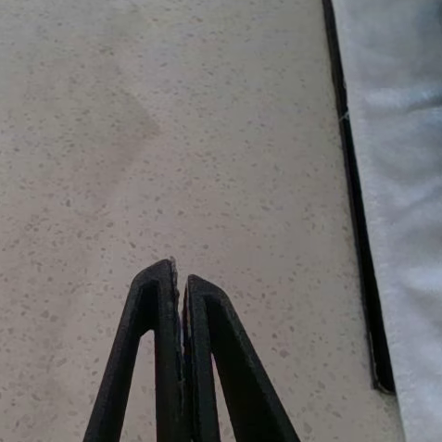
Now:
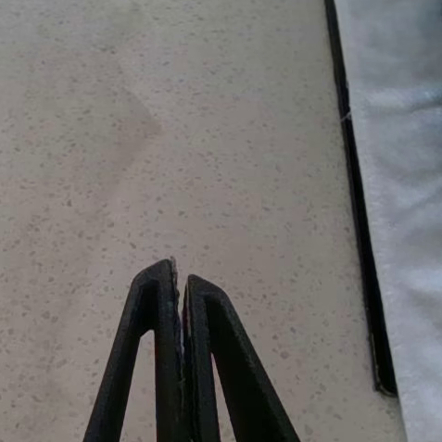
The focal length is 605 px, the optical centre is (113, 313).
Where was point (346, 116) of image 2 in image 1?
[344, 116]
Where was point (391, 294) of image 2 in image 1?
[389, 292]
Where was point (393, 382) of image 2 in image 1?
[391, 380]
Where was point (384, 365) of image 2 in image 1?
[382, 363]
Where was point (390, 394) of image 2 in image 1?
[388, 392]
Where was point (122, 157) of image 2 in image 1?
[121, 157]
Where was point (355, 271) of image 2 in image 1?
[353, 269]
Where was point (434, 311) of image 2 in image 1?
[431, 310]
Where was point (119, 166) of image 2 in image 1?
[119, 166]
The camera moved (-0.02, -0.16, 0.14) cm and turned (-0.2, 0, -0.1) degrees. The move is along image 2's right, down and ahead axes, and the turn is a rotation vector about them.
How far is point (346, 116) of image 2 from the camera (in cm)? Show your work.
Same point in image 1: (344, 116)
Lens distortion: small
Corrected for the turn = (344, 116) rotated by (0.2, 0, 0.1) degrees = (345, 114)
Shift in y = 114 - 116 = -2 px, too small to triangulate
Depth by eye ≈ 36.5 cm
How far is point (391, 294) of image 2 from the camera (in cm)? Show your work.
Same point in image 1: (389, 292)
Lens distortion: small
Corrected for the turn = (389, 292) rotated by (0.2, 0, 0.1) degrees = (389, 290)
Shift in y = 290 - 294 = -4 px, too small to triangulate
Depth by eye ≈ 30.9 cm
